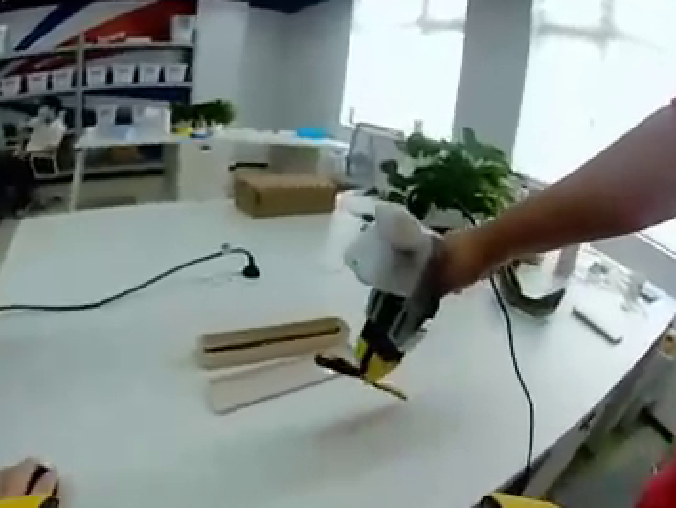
I'm trying to tell which is farther from the camera, the point at <458, 60> or the point at <410, 94>.
Of the point at <458, 60> and the point at <410, 94>, the camera is farther from the point at <410, 94>.
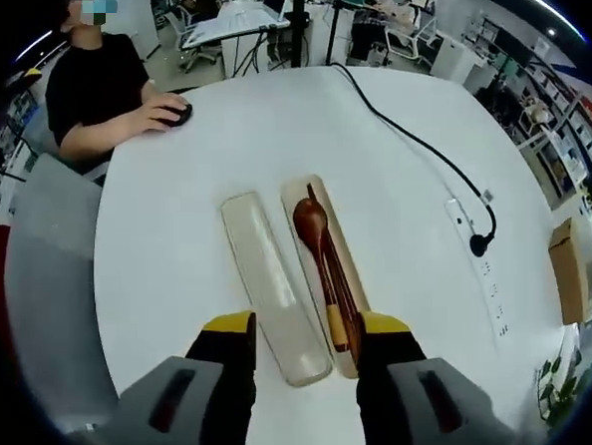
I'm trying to tell which is farther from the camera, the point at <132, 244> or the point at <331, 321>.
Of the point at <132, 244> and the point at <331, 321>, the camera is farther from the point at <132, 244>.
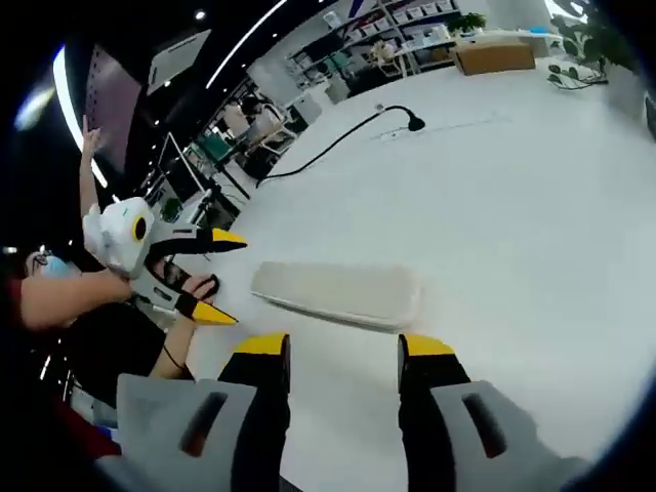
I'm trying to tell which is farther from the camera, the point at <240, 121> or the point at <314, 182>.
Of the point at <240, 121> and the point at <314, 182>, the camera is farther from the point at <240, 121>.
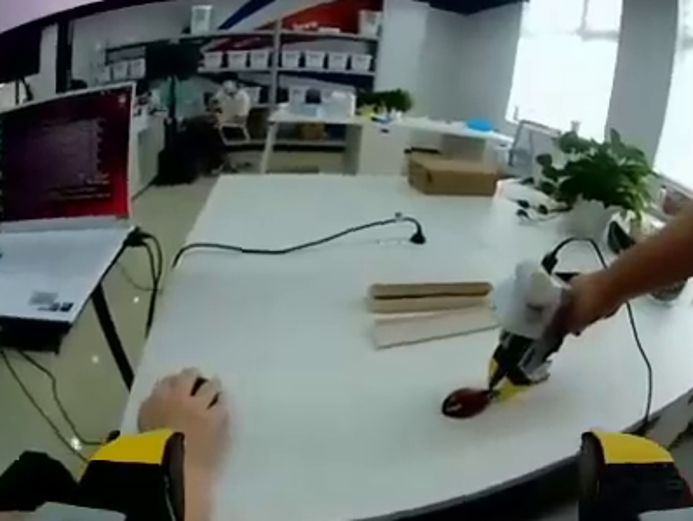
I'm trying to tell which is farther from the camera, the point at <312, 21> or the point at <328, 168>.
Of the point at <312, 21> and the point at <328, 168>, the camera is farther from the point at <312, 21>.
